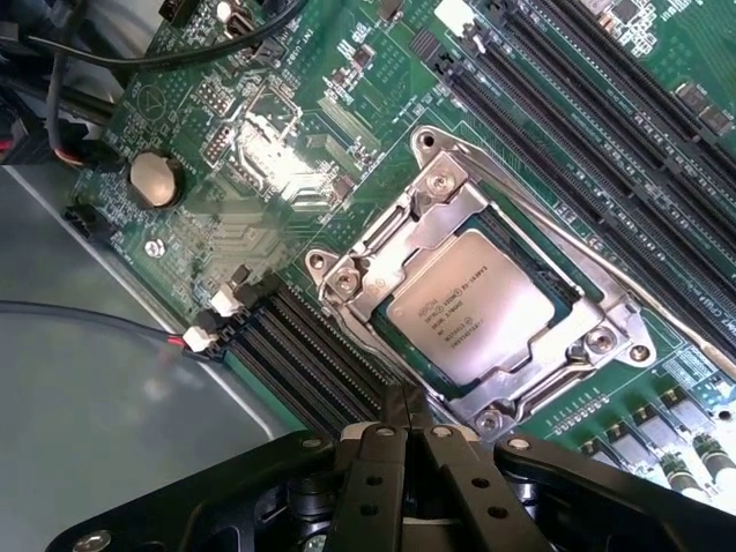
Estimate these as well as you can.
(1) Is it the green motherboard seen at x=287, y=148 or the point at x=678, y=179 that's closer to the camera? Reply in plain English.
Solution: In this photo, of the green motherboard seen at x=287, y=148 and the point at x=678, y=179, the one closer to the camera is the point at x=678, y=179.
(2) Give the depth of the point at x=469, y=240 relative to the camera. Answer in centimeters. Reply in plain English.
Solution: From the lens, the point at x=469, y=240 is about 14.2 cm away.
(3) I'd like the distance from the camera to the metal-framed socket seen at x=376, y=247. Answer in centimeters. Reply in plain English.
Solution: The metal-framed socket seen at x=376, y=247 has a depth from the camera of 15.2 cm.
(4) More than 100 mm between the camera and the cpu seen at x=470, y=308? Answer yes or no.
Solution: Yes.
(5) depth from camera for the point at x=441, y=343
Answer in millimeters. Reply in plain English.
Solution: The point at x=441, y=343 is at a depth of 153 mm.
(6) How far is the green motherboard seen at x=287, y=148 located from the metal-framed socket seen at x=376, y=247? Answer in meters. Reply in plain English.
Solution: Straight-line distance, the green motherboard seen at x=287, y=148 to the metal-framed socket seen at x=376, y=247: 0.047 m.
